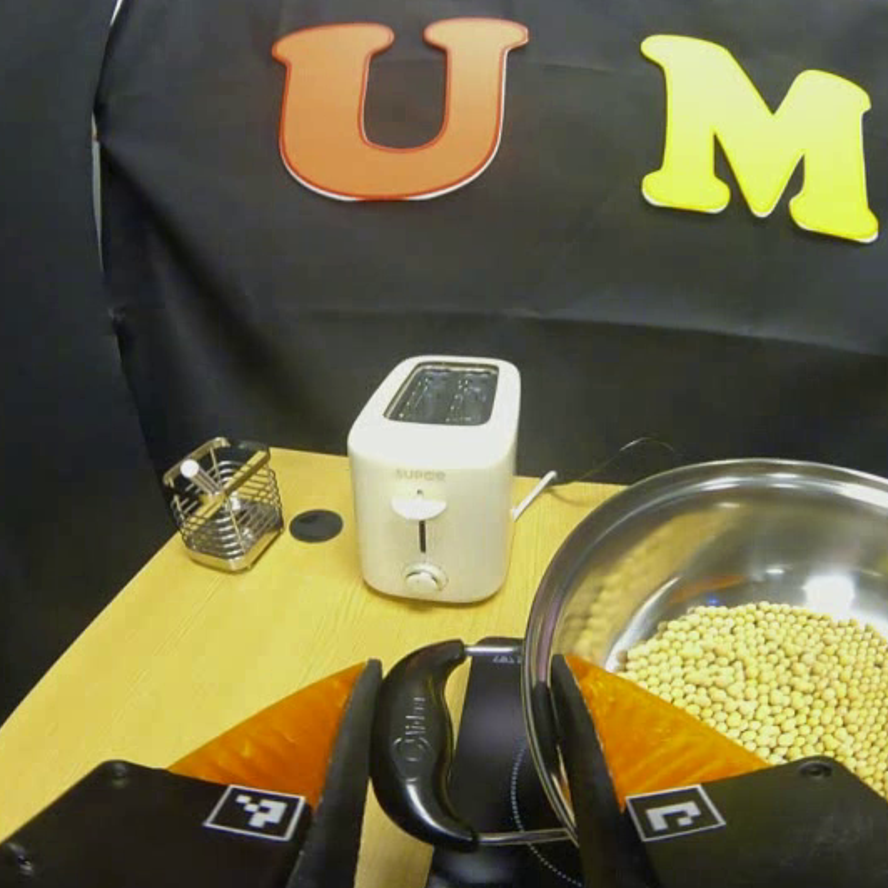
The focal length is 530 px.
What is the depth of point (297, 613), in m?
0.371
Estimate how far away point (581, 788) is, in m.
0.080
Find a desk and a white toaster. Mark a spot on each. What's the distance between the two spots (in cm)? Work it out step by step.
Desk: at (202, 648), depth: about 32.1 cm
White toaster: at (431, 476), depth: about 34.6 cm
Gap in the image plane: about 22.3 cm
Depth gap = 34.6 - 32.1 = 2.5 cm
Total distance = sqrt(gap in the image plane^2 + depth gap^2) = sqrt(22.3^2 + 2.5^2) = 22.4 cm
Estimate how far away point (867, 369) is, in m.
0.592
